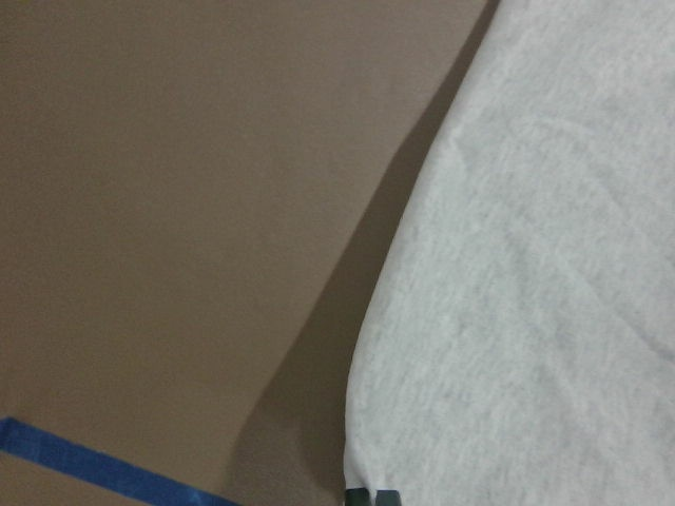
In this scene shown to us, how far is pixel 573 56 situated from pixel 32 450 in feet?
0.883

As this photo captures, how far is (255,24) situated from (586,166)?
165mm

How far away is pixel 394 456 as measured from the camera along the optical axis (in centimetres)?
19.8

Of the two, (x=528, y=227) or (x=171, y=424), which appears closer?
(x=171, y=424)

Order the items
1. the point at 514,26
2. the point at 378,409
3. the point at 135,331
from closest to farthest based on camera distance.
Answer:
the point at 135,331 < the point at 378,409 < the point at 514,26

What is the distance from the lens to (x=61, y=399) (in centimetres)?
15.5

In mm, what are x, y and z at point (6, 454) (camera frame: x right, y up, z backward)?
(-102, -62, -150)

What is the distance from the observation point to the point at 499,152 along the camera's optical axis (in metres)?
0.215

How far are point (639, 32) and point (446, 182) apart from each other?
14.0cm

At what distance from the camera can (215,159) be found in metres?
0.171

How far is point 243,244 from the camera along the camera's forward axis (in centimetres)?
17.5

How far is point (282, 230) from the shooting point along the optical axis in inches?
7.11

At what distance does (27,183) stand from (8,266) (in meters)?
0.026

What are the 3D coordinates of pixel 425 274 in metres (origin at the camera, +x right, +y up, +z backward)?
(0.036, -0.008, -0.203)

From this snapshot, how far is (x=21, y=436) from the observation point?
5.97 inches

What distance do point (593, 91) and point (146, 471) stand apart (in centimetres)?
25.1

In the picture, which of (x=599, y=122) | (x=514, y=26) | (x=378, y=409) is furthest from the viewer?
(x=599, y=122)

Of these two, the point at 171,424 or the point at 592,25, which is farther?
the point at 592,25

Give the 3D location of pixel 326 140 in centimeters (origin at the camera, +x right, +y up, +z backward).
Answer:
(-0.4, 4.4, -18.6)

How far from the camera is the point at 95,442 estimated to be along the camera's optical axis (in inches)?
6.28

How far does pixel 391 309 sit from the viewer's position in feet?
0.644

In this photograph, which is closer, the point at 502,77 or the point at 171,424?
the point at 171,424

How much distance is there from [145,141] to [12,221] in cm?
4.7
